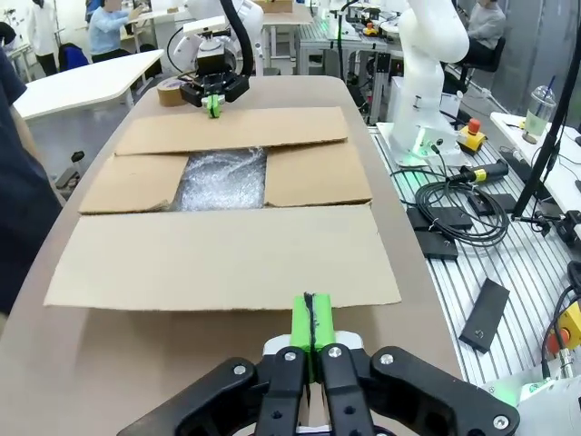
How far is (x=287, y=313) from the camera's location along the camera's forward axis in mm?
370

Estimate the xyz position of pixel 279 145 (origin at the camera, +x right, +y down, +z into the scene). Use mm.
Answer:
(-11, -103, 445)

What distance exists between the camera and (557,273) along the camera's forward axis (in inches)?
22.12

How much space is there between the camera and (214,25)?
19.63 inches

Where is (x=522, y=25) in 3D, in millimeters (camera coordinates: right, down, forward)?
(2573, -2132, 2445)

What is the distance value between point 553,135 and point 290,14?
2.185 meters

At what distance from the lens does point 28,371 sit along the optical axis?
0.937ft

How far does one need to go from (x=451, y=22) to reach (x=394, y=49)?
68.20 inches

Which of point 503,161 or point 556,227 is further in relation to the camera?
point 503,161

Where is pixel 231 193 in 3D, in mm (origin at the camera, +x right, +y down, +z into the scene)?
(-69, -35, 407)

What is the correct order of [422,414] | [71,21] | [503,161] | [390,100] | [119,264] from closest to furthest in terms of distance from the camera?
[422,414] → [119,264] → [503,161] → [390,100] → [71,21]

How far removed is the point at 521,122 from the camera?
94.5cm

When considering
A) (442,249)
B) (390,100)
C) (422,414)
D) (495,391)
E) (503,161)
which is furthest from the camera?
(390,100)

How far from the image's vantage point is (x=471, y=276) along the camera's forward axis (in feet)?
1.892

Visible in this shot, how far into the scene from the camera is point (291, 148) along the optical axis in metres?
0.441

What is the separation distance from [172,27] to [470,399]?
4056mm

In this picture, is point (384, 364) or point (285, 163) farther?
point (285, 163)

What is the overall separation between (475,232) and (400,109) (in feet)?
1.265

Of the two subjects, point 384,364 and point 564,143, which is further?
point 564,143

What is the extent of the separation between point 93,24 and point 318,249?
12.031 feet

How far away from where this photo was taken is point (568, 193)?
2.154ft

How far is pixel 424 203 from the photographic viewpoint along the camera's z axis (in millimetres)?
709

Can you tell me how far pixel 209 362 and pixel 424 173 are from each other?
0.722 metres
